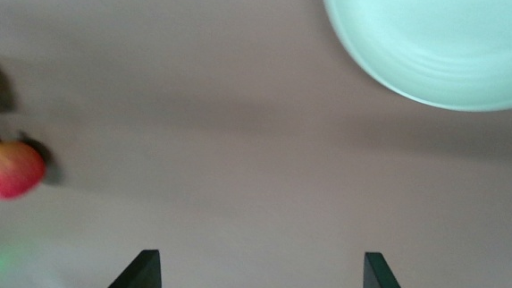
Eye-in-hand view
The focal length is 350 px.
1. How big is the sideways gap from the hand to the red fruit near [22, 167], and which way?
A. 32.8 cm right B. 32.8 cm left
B
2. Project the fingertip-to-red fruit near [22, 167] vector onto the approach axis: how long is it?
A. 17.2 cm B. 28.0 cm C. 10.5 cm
B
